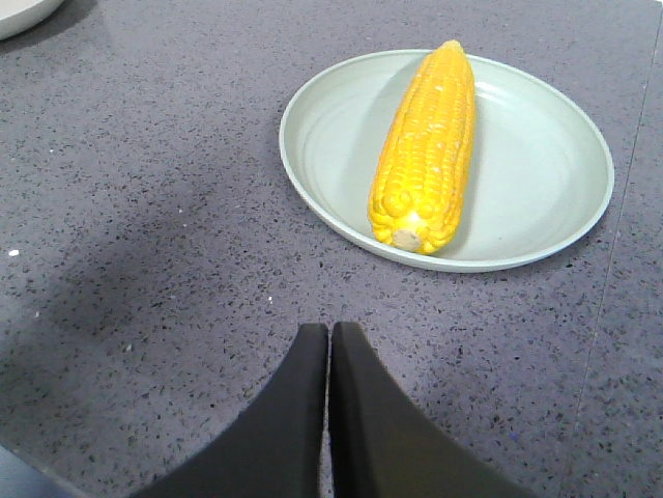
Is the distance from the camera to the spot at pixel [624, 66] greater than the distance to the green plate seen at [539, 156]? Yes
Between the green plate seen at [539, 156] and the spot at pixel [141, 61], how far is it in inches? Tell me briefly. 11.8 inches or so.
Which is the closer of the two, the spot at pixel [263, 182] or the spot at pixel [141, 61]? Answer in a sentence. Pretty sure it's the spot at pixel [263, 182].
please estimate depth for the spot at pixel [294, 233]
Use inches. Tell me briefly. About 11.3 inches.
